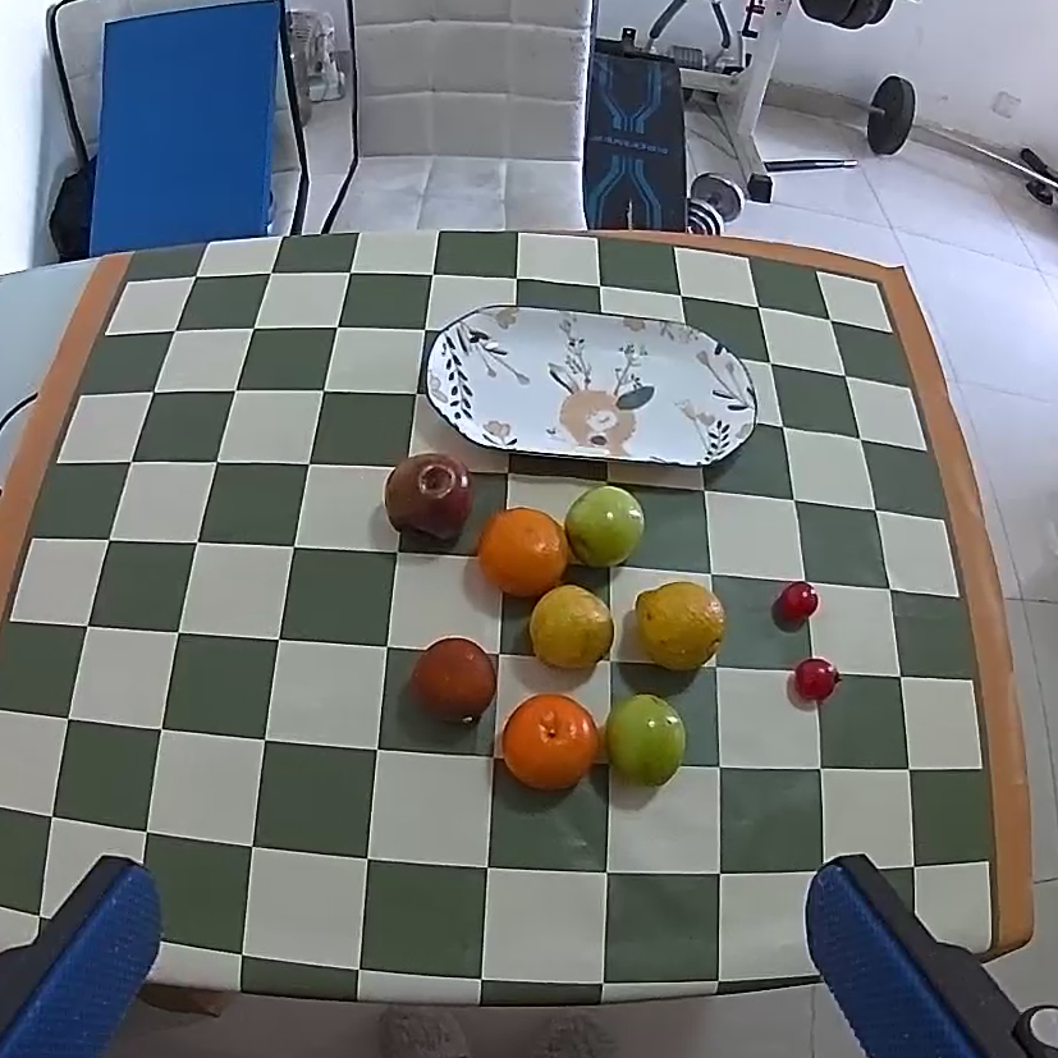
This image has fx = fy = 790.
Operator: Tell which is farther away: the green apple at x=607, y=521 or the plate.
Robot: The plate is more distant.
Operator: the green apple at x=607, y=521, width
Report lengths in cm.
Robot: About 6 cm across.
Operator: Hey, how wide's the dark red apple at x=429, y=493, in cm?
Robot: Maybe 6 cm.
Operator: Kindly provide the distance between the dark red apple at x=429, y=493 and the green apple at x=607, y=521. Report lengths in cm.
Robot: Around 13 cm.
